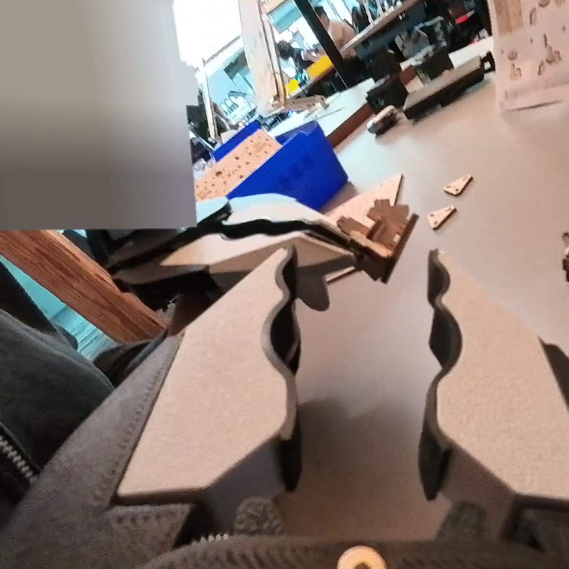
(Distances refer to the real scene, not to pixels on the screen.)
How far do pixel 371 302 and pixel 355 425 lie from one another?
0.387 ft

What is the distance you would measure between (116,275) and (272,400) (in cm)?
17.6

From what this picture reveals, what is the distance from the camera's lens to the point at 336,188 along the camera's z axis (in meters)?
0.639

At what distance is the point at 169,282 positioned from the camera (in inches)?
7.84

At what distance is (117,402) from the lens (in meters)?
0.084

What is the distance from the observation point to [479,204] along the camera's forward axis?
1.077 feet

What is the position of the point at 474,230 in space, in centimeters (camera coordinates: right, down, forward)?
(15.1, -4.3, 30.5)

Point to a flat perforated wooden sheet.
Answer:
[378,194]

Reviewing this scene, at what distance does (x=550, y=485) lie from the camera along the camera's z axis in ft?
0.185

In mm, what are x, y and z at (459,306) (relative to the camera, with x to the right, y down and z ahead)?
(44, 5, 97)

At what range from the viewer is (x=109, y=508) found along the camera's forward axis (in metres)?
0.066

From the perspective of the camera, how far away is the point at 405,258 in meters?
0.350

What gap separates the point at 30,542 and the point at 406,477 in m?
0.171

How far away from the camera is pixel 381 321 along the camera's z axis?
0.305 meters
